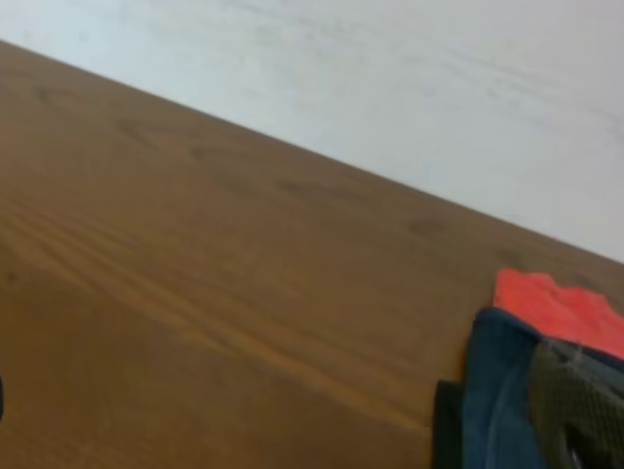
### Give the distance from the end effector fingertips to the cloth at (570, 312). Round it. Answer in a sentence.
Measured from the fingertips, the cloth at (570, 312) is 16 inches away.

